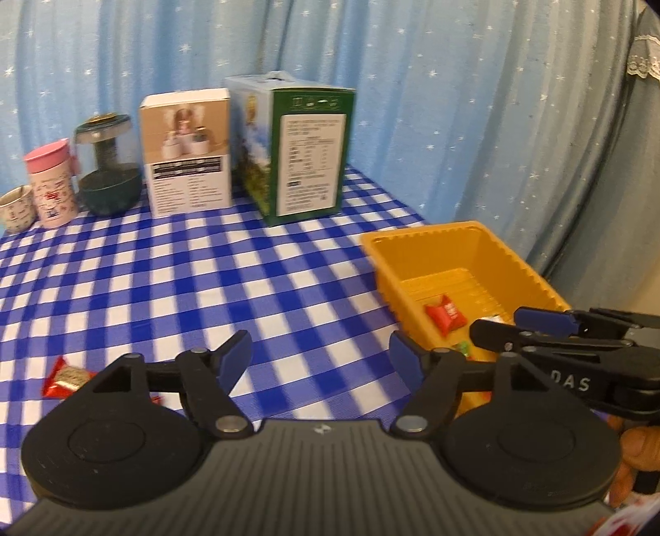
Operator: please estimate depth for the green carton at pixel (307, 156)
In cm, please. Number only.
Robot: 40.7
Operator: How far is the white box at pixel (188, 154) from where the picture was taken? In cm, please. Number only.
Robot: 40.5
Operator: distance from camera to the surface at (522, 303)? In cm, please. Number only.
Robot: 33.6
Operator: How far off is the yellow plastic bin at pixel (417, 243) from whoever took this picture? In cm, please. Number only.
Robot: 37.2
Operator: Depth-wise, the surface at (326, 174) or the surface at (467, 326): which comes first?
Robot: surface at (467, 326)
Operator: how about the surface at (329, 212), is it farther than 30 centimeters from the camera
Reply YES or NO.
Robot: YES
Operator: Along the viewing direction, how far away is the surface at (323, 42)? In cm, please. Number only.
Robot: 52.8
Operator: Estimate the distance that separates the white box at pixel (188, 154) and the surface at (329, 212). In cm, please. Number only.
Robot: 23.7
